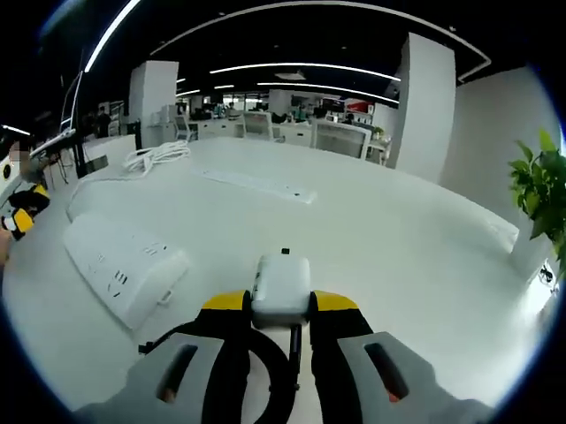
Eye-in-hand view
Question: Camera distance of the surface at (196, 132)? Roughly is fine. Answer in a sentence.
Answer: Relative to the camera, the surface at (196, 132) sits at a depth of 280 cm.

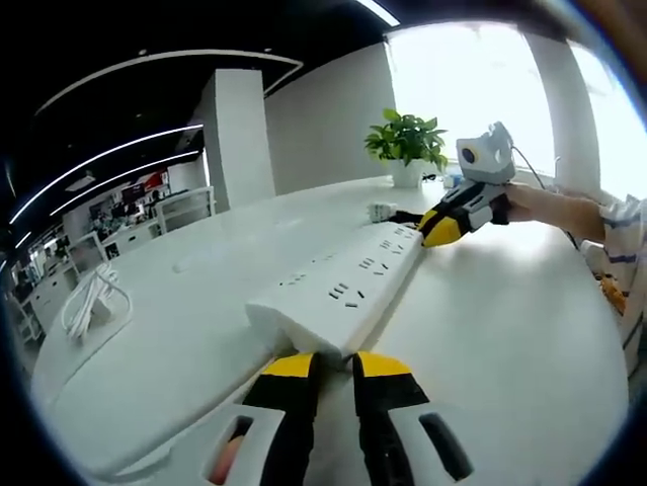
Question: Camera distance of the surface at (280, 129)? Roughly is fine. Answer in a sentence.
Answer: Relative to the camera, the surface at (280, 129) sits at a depth of 323 cm.

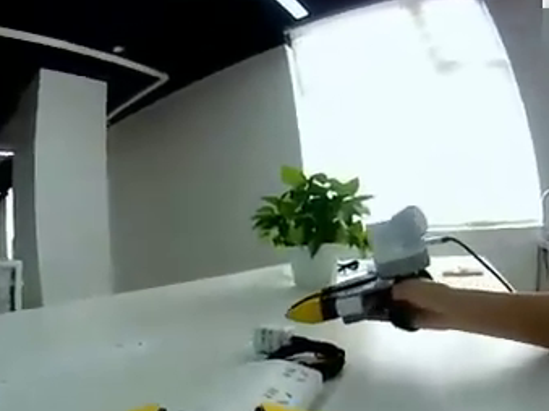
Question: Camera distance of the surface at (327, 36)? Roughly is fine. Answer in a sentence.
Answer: Relative to the camera, the surface at (327, 36) sits at a depth of 258 cm.

